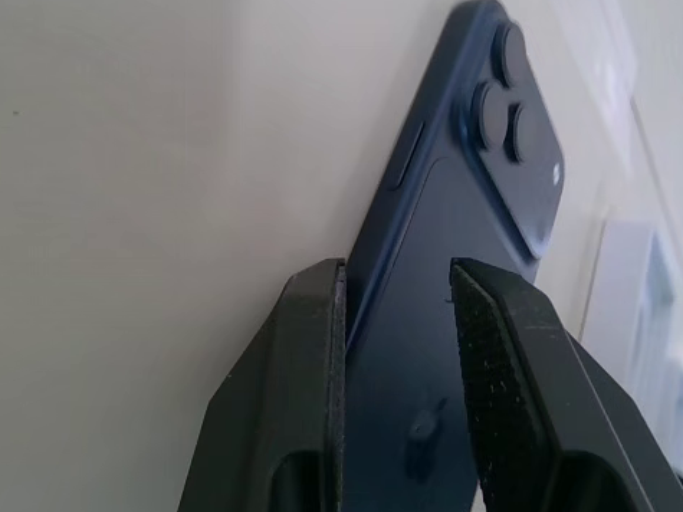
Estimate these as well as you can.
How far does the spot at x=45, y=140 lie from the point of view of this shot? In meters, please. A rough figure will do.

I'd estimate 0.07 m.

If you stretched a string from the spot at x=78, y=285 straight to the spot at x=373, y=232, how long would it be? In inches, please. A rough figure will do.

Straight line: 2 in.

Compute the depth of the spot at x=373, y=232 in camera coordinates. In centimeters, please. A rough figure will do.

10 cm.

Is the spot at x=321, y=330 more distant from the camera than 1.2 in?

yep

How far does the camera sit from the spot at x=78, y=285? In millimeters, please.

Roughly 73 mm.

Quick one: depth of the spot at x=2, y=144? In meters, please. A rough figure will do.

The spot at x=2, y=144 sits about 0.07 m away.

